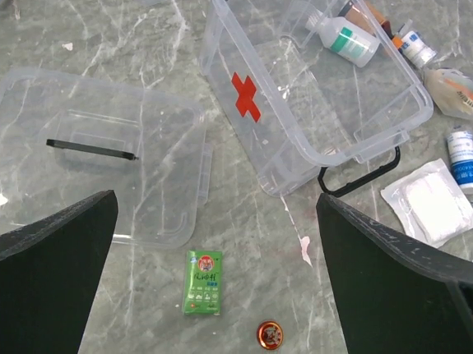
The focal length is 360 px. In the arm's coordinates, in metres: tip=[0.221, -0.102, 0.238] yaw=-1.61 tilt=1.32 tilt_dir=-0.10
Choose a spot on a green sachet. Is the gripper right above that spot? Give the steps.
Green sachet: pixel (202, 282)
Where the gripper would land: (165, 268)
Error right in the picture ≈ 0.035 m
Error up in the picture ≈ -0.013 m
Picture right, in the arm's axes = (cos(yaw), sin(yaw)) = (cos(-1.61), sin(-1.61)) = (-0.039, -0.999)
Picture up, in the arm's axes = (-sin(yaw), cos(yaw)) = (0.999, -0.039)
Move = error right × picture right + error up × picture up = 0.035 × (-0.039, -0.999) + (-0.013) × (0.999, -0.039) = (-0.014, -0.034) m
New position = tip + move = (0.221, -0.102) + (-0.014, -0.034) = (0.207, -0.136) m
Distance to move = √((-0.014)² + (-0.034)²) = 0.037 m
Lined up (within 0.02 m)? 0.037 ≥ 0.02, so no
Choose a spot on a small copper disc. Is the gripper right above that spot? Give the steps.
Small copper disc: pixel (270, 334)
Where the gripper would land: (165, 268)
Error right in the picture ≈ 0.107 m
Error up in the picture ≈ -0.059 m
Picture right, in the arm's axes = (cos(yaw), sin(yaw)) = (cos(-1.61), sin(-1.61)) = (-0.039, -0.999)
Picture up, in the arm's axes = (-sin(yaw), cos(yaw)) = (0.999, -0.039)
Move = error right × picture right + error up × picture up = 0.107 × (-0.039, -0.999) + (-0.059) × (0.999, -0.039) = (-0.063, -0.105) m
New position = tip + move = (0.221, -0.102) + (-0.063, -0.105) = (0.158, -0.207) m
Distance to move = √((-0.063)² + (-0.105)²) = 0.122 m
Lined up (within 0.02 m)? 0.122 ≥ 0.02, so no
